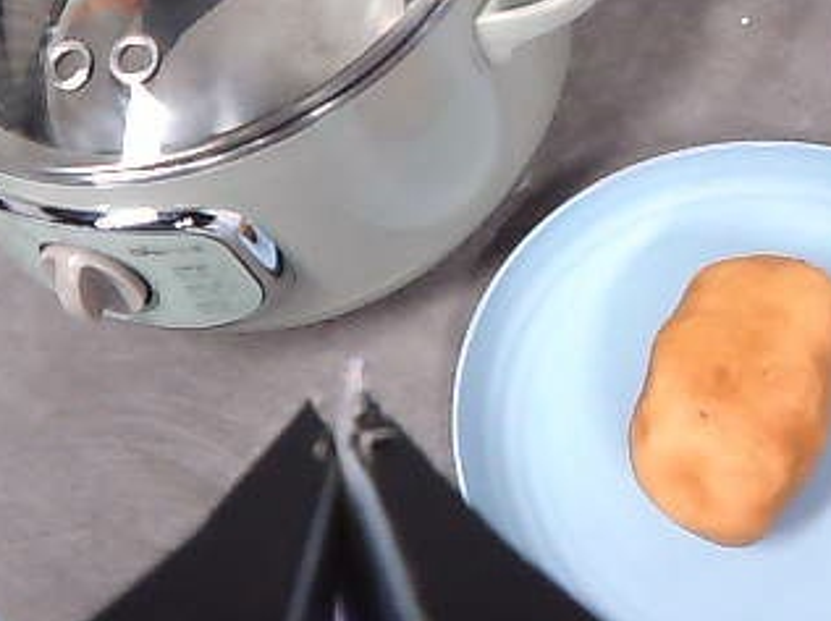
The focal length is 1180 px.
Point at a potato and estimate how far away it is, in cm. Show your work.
Location: (732, 420)
Endpoints: (701, 532), (778, 257)
Size in pixels = √((778 − 701)² + (532 − 257)²) = 286 px
Real size ≈ 8.9 cm
Depth = focal length × real size ÷ size in pixels = 1180 × 8.9 ÷ 286 = 36.7 cm
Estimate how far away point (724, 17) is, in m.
0.480
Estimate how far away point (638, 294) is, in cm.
42.6
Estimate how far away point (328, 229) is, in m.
0.387
